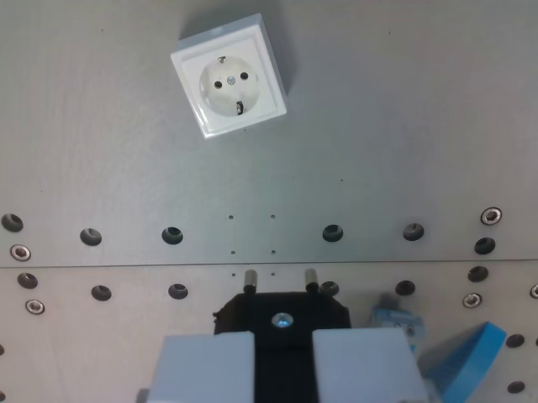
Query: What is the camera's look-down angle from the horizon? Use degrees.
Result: Around 62°
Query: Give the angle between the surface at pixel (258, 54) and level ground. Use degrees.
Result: Around 22°
